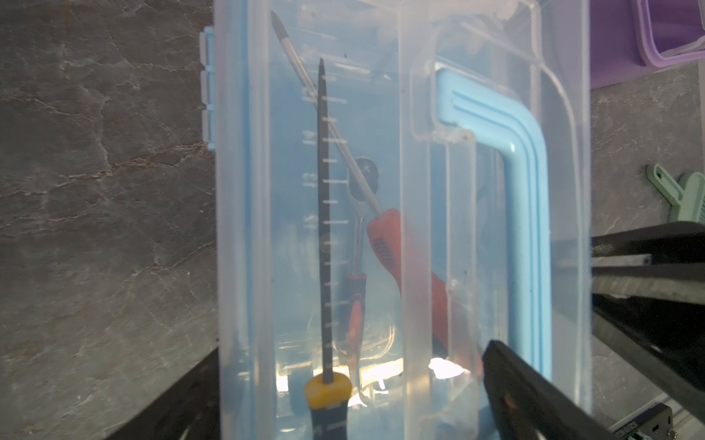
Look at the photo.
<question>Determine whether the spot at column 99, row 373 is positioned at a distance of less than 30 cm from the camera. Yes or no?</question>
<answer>Yes.</answer>
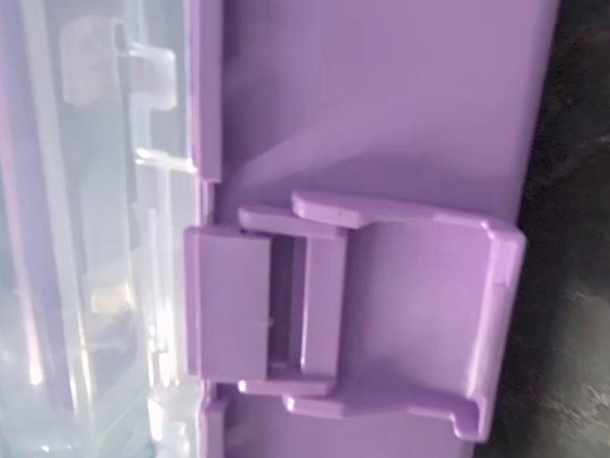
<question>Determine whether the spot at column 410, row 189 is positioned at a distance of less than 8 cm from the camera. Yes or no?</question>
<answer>No.</answer>
